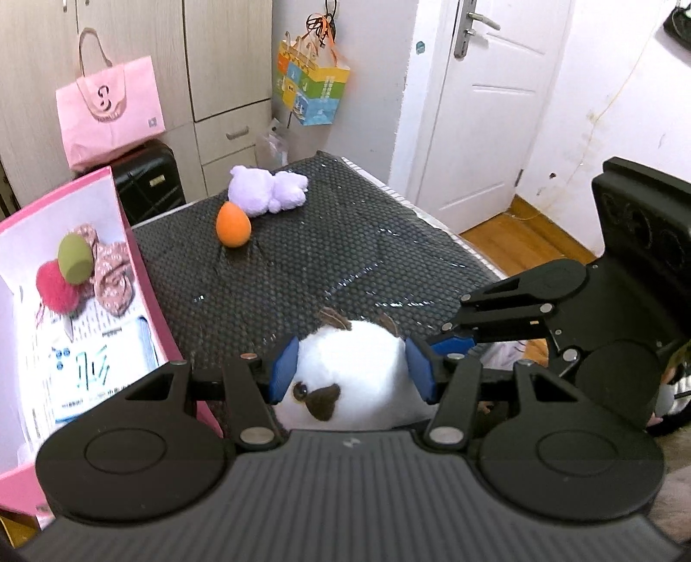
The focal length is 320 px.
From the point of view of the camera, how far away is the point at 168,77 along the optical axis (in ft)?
2.631

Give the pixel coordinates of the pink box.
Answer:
(143, 276)

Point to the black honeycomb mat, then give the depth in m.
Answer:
[345,255], 0.361 m

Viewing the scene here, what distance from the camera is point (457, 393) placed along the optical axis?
0.081m

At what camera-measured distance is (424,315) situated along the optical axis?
313 millimetres

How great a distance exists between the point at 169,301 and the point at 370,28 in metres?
0.811

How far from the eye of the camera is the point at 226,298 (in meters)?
0.309

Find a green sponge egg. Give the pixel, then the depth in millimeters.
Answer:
[75,258], 224 millimeters

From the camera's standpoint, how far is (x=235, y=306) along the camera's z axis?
0.995ft

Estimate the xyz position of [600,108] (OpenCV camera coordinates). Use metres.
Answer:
(1.136, -0.714, 0.983)

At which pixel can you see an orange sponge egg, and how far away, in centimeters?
(233,225), 33.4 centimeters

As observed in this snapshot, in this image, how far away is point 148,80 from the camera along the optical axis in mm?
678

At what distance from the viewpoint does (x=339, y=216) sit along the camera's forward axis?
1.333ft

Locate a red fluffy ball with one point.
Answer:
(54,287)

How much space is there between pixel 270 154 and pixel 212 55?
480 millimetres

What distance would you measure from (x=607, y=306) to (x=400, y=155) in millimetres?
821

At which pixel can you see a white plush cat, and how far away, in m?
(352, 368), 0.147 m

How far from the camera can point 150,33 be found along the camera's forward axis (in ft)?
2.127

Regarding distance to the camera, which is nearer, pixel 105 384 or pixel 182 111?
pixel 105 384

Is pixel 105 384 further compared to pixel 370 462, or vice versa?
pixel 105 384

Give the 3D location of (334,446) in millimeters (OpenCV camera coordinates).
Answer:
(-3, 34, 54)

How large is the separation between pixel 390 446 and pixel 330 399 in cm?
9.1

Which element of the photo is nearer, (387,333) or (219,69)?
(387,333)
